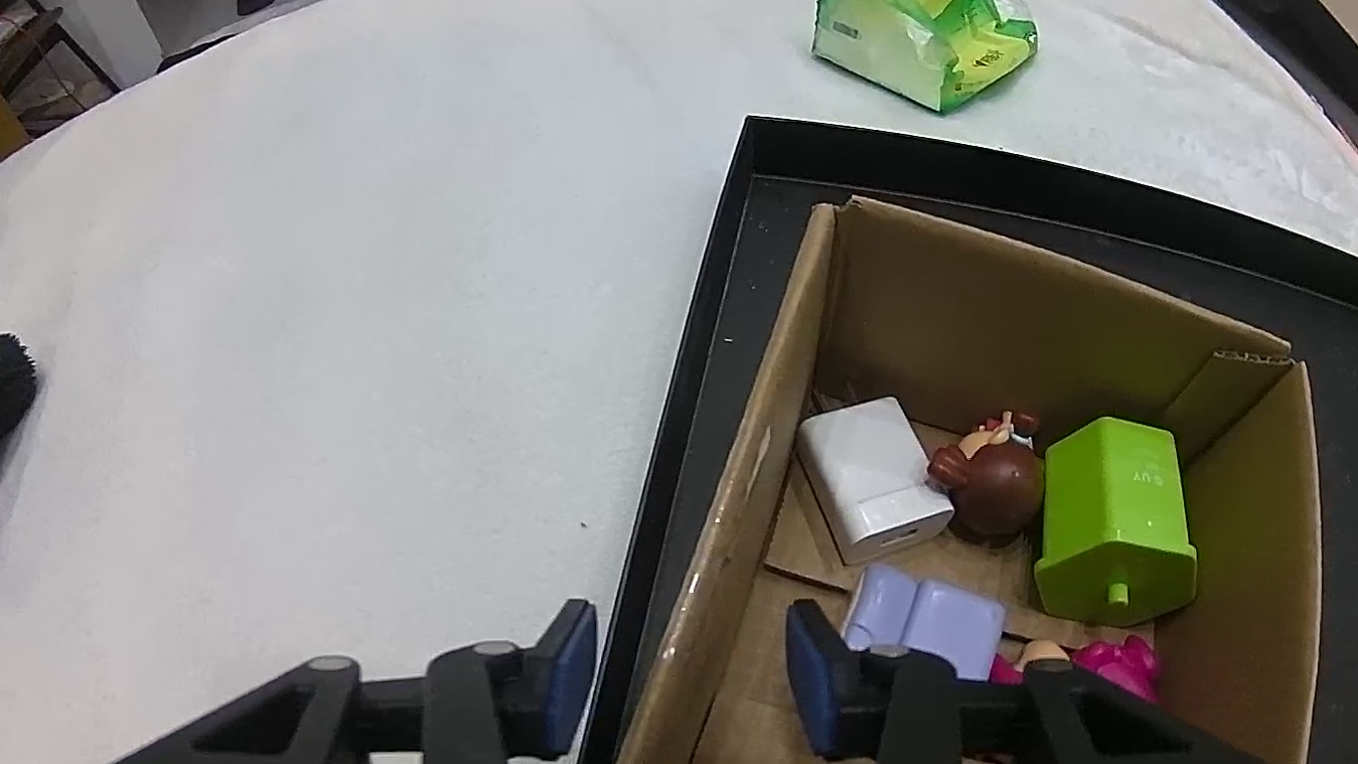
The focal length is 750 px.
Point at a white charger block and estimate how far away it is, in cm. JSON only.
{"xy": [869, 478], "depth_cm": 23.4}
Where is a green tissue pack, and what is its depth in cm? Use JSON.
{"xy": [924, 25], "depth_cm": 34.9}
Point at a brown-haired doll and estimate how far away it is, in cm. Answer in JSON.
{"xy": [995, 473], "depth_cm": 22.2}
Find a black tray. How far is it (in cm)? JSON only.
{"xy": [693, 393], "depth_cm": 27.6}
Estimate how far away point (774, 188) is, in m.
0.34
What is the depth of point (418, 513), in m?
0.28
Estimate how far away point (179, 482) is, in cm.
29.0
